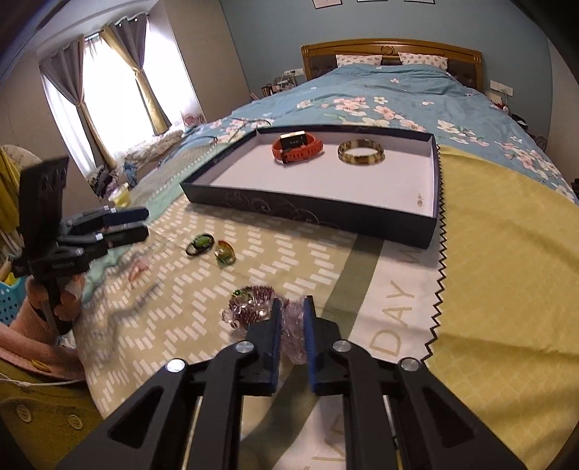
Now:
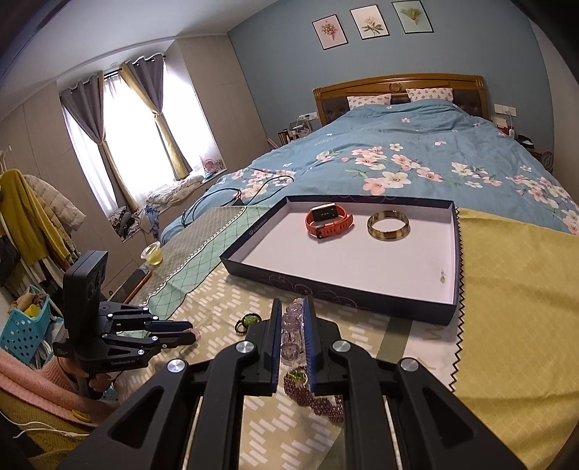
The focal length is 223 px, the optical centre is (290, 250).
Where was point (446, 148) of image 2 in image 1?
[434, 108]
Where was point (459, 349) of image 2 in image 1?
[442, 276]
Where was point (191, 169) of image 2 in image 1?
[170, 124]
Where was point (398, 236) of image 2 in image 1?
[371, 161]
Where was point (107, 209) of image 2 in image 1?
[85, 169]
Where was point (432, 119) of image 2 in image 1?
[422, 82]
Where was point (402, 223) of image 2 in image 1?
[376, 151]
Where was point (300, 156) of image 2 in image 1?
[281, 106]
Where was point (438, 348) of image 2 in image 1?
[416, 272]
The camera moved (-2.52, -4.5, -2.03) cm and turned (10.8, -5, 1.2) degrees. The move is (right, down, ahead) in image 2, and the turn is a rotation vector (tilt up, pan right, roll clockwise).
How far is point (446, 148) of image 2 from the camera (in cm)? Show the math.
Same point in image 1: (434, 108)
Lens distortion: too large to triangulate
Depth by eye ≈ 73.7 cm
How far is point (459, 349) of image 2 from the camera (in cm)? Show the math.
Same point in image 1: (442, 276)
Lens distortion: too large to triangulate
Depth by eye ≈ 13.5 cm
